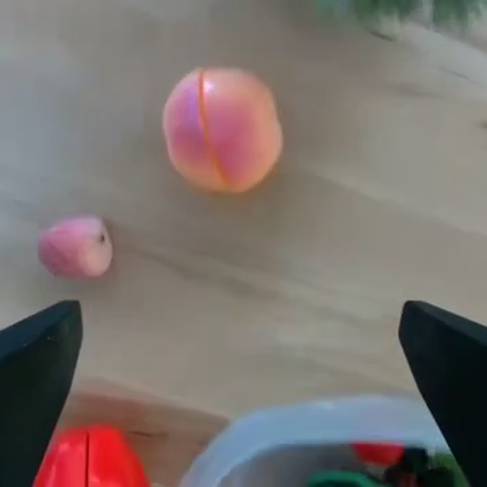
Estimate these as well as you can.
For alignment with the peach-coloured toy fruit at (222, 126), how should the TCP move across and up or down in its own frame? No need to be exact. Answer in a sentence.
Move 6 mm to the left and 41 mm up.
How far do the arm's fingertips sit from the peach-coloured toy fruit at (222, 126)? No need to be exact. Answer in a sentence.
I estimate 96 mm.
